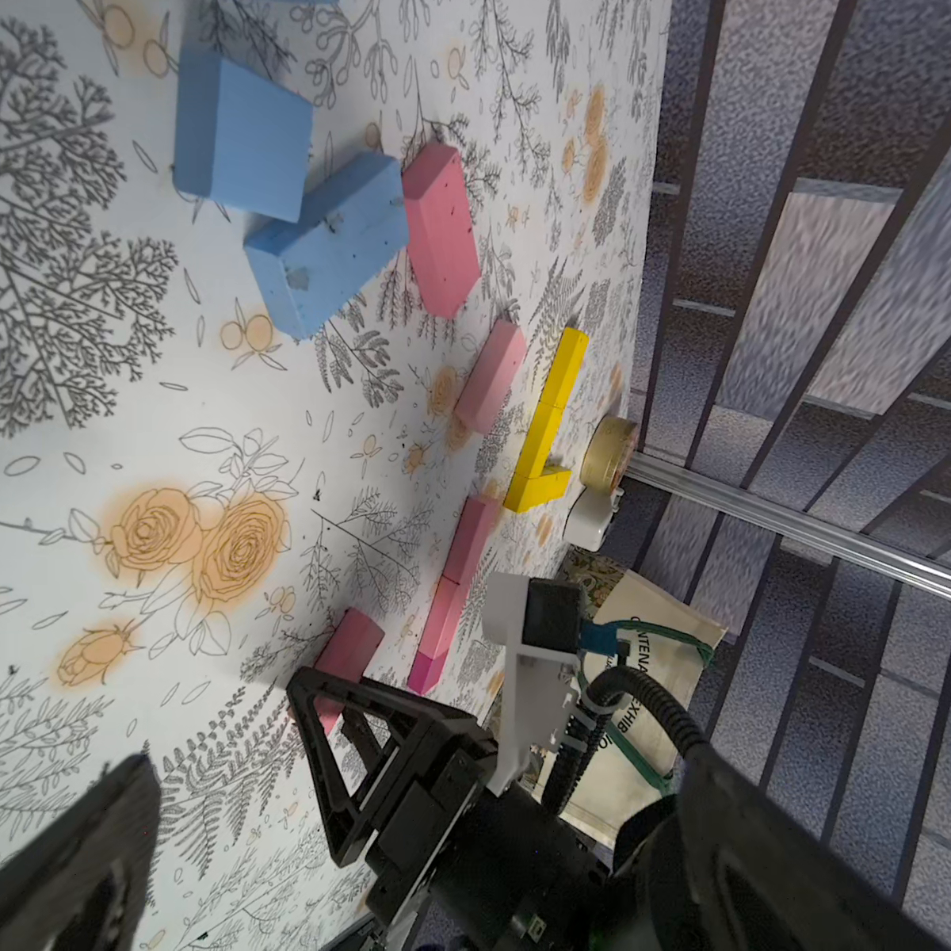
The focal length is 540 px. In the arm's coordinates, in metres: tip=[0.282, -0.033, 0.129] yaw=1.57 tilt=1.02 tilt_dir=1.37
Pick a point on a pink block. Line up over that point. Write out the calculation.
Pink block: pixel (444, 252)
Where the gripper would land: (62, 539)
Gap right in the image ≈ 0.163 m
Gap up in the image ≈ 0.034 m
Image right, in the arm's axes = (cos(yaw), sin(yaw)) = (cos(1.57), sin(1.57)) = (0.001, 1.000)
Image up, in the arm's axes = (-sin(yaw), cos(yaw)) = (-1.000, 0.001)
Move = gap right * image right + gap up * image up = 0.163 * (0.001, 1.000) + 0.034 * (-1.000, 0.001) = (-0.034, 0.163) m
Target = tip + move = (0.282, -0.033) + (-0.034, 0.163) = (0.248, 0.130) m
Length of the move = sqrt((-0.034)^2 + 0.163^2) = 0.167 m
Already lined up (within 0.02 m)? 0.167 >= 0.02, so no
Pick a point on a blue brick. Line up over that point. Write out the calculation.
Blue brick: pixel (243, 124)
Where the gripper would land: (62, 539)
Gap right in the image ≈ 0.066 m
Gap up in the image ≈ 0.084 m
Image right, in the arm's axes = (cos(yaw), sin(yaw)) = (cos(1.57), sin(1.57)) = (0.001, 1.000)
Image up, in the arm's axes = (-sin(yaw), cos(yaw)) = (-1.000, 0.001)
Move = gap right * image right + gap up * image up = 0.066 * (0.001, 1.000) + 0.084 * (-1.000, 0.001) = (-0.084, 0.066) m
Target = tip + move = (0.282, -0.033) + (-0.084, 0.066) = (0.198, 0.033) m
Length of the move = sqrt((-0.084)^2 + 0.066^2) = 0.107 m
Already lined up (within 0.02 m)? 0.107 >= 0.02, so no
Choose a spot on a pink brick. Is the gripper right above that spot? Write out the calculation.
Pink brick: pixel (476, 520)
Where the gripper would land: (62, 539)
Gap right in the image ≈ 0.228 m
Gap up in the image ≈ -0.155 m (as if seen from straight overhead; perspective puts the point's pixel above the landing spot)
Image right, in the arm's axes = (cos(yaw), sin(yaw)) = (cos(1.57), sin(1.57)) = (0.001, 1.000)
Image up, in the arm's axes = (-sin(yaw), cos(yaw)) = (-1.000, 0.001)
Move = gap right * image right + gap up * image up = 0.228 * (0.001, 1.000) + (-0.155) * (-1.000, 0.001) = (0.155, 0.228) m
Target = tip + move = (0.282, -0.033) + (0.155, 0.228) = (0.437, 0.195) m
Length of the move = sqrt(0.155^2 + 0.228^2) = 0.276 m
Lined up (within 0.02 m)? 0.276 >= 0.02, so no
